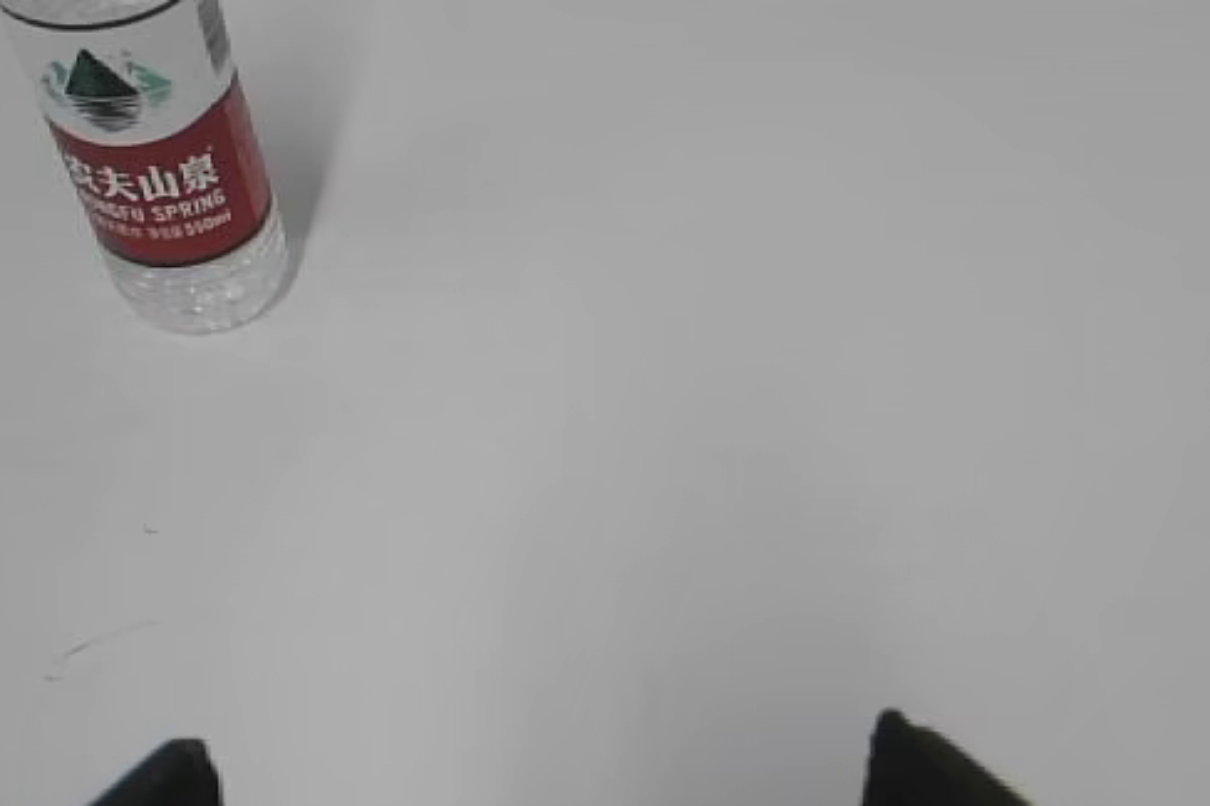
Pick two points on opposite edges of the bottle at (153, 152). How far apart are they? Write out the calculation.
Physical span ≈ 6.1 cm
Edges: (68, 177), (251, 125)
Span in pixels = √((251 − 68)² + (177 − 125)²) = 190 px
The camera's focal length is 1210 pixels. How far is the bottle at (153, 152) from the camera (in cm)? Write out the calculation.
Depth = focal length × physical span / span in pixels = 1210 × 6.1 / 190 = 38.8 cm
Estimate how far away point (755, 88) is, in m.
0.522
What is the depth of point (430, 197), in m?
0.486
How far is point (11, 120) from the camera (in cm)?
51.4
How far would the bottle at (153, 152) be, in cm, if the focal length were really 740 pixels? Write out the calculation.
Depth = focal length × physical span / span in pixels = 740 × 6.1 / 190 = 23.8 cm
